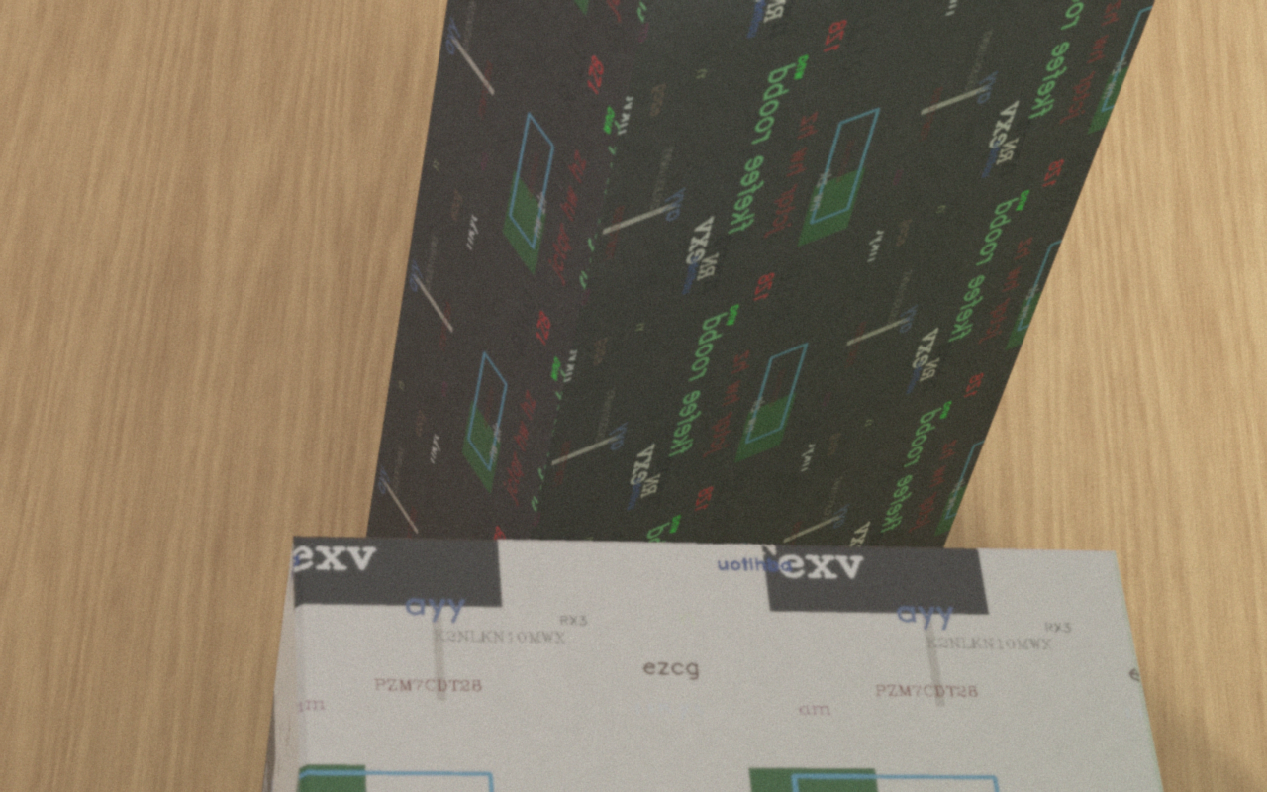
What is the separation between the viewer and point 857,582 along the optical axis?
37.0 centimetres

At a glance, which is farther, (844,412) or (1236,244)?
(1236,244)

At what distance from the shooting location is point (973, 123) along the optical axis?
464mm

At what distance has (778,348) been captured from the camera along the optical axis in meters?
0.483

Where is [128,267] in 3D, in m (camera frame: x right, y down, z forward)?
(-0.088, -0.022, 0.595)

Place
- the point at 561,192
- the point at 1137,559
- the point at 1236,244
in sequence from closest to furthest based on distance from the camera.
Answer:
the point at 561,192 → the point at 1137,559 → the point at 1236,244

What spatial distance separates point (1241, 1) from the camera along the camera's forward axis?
678 mm

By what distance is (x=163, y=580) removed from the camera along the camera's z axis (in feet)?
1.827

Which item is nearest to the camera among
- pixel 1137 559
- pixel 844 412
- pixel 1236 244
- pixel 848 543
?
pixel 844 412

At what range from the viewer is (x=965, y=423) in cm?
53.6

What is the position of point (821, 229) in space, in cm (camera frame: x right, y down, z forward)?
(2.5, -2.3, 46.3)

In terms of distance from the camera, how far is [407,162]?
2.032 ft

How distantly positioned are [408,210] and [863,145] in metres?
0.176

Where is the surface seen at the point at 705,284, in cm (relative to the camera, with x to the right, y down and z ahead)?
(1.0, -1.5, 45.7)

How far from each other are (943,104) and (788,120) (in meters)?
0.029

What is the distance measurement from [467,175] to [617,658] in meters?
0.118

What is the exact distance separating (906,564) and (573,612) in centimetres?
3.8

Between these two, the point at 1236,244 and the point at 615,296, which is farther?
the point at 1236,244

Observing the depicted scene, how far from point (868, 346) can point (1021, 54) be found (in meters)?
0.059

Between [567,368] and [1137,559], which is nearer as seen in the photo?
[567,368]

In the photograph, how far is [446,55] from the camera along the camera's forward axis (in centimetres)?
45.3

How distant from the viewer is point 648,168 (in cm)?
42.7

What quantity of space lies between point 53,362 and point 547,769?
251 mm
